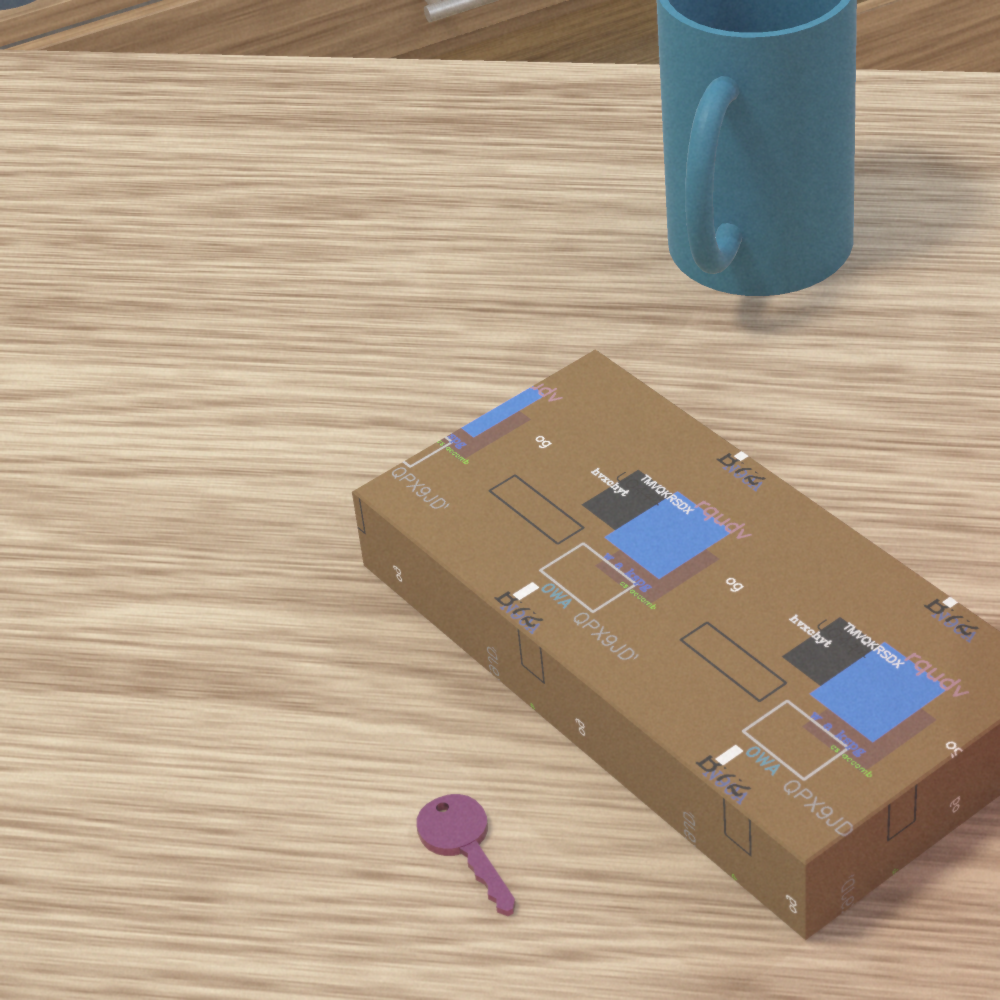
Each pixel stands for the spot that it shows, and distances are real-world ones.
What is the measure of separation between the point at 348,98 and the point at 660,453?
0.309 m

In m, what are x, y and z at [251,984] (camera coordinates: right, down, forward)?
(-0.073, 0.142, 0.756)

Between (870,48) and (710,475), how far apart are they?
0.987 meters

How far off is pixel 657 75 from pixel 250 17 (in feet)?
2.025

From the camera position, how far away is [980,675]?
77.4cm

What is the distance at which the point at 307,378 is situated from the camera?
0.962 meters

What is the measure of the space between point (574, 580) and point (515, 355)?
0.540 ft

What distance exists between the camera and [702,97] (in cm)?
90.4

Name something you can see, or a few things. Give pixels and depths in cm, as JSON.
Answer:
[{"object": "mug", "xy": [758, 140], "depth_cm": 92.8}, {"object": "key", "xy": [464, 840], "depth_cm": 78.5}]

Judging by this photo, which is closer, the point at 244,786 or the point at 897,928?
the point at 897,928

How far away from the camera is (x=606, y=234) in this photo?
1.013 metres

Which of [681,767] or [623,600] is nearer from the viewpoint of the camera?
[681,767]

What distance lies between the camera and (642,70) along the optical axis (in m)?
1.096

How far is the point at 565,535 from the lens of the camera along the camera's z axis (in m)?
0.835

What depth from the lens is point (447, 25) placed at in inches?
67.79

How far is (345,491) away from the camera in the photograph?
91.3 cm

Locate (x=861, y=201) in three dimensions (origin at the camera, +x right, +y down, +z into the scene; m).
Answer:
(0.143, -0.118, 1.015)

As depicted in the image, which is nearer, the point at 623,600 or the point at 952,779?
the point at 952,779
